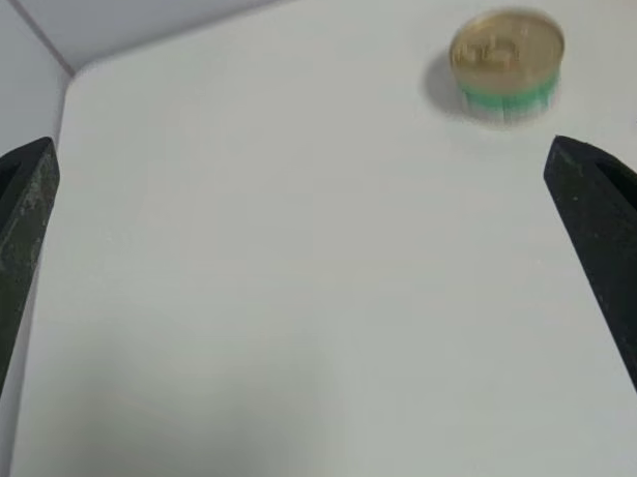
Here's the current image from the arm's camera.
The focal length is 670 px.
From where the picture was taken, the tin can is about 0.398 m away.
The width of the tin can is 0.066 m.
